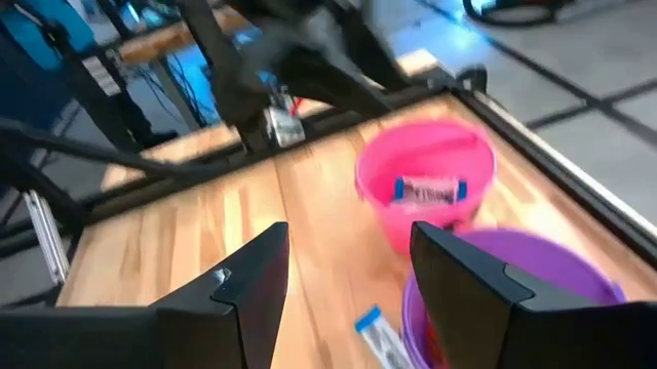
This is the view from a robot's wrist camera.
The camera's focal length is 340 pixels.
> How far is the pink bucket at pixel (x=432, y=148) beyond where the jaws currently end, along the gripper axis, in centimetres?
31.4
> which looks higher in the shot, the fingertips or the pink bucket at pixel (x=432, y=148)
the pink bucket at pixel (x=432, y=148)
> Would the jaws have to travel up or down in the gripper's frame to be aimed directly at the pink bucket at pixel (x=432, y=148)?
down
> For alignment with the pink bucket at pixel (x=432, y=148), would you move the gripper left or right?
right
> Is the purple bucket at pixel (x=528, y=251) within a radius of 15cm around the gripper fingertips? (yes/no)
no
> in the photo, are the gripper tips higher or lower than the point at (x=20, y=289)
higher
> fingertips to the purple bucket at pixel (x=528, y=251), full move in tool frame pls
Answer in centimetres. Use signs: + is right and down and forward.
(15.8, 9.5, 14.4)
